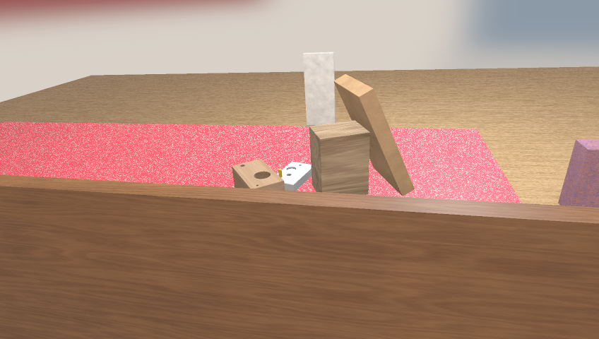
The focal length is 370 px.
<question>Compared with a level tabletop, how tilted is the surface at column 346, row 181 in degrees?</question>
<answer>around 90 degrees</answer>
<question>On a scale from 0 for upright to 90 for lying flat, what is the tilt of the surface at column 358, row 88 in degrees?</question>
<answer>around 66 degrees</answer>
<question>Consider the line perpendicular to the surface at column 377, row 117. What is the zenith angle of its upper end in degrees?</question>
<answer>around 90 degrees</answer>
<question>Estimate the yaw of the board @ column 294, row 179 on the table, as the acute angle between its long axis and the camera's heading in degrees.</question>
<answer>around 30 degrees</answer>
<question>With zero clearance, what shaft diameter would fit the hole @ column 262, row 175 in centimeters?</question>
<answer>around 3.3 centimeters</answer>
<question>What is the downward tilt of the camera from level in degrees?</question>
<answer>around 25 degrees</answer>
